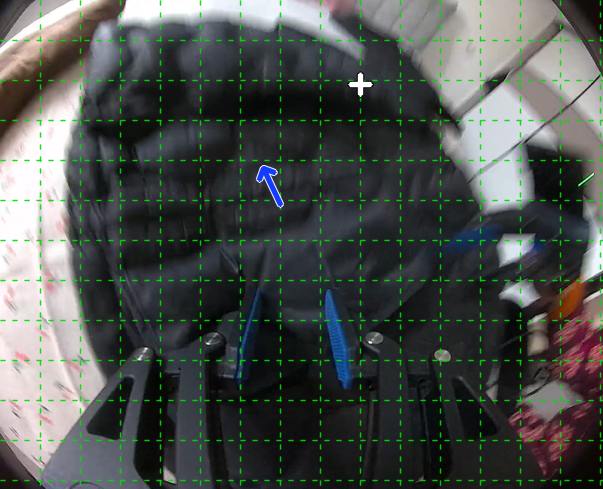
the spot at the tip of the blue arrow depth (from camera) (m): 0.150
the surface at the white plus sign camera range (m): 0.230
